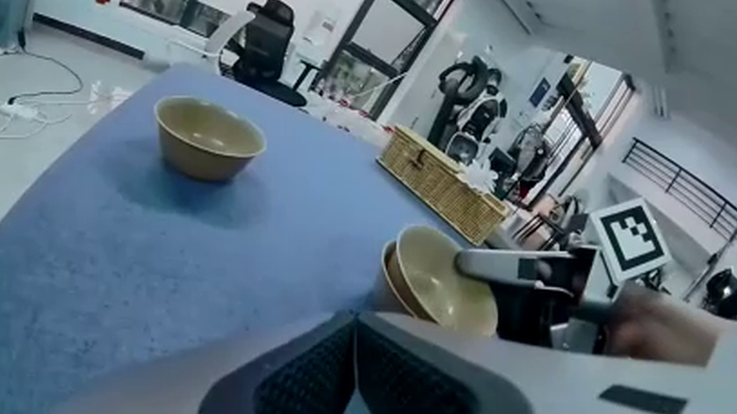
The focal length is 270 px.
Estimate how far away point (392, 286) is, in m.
0.20
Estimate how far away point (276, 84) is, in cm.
232.4
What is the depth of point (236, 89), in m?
0.55
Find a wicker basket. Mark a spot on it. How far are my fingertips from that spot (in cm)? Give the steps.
Where the fingertips would meet: at (369, 302), depth ≈ 11.0 cm
Wicker basket: at (448, 185), depth ≈ 55.9 cm
Ahead = object depth - fingertip depth = 55.9 - 11.0 = 44.9 cm
Right of the fingertips ≈ 19.7 cm
Down from the fingertips ≈ -3.7 cm
Straight-line distance = √(ahead² + right² + down²) = √(44.9² + 19.7² + (-3.7)²) = 49.2 cm
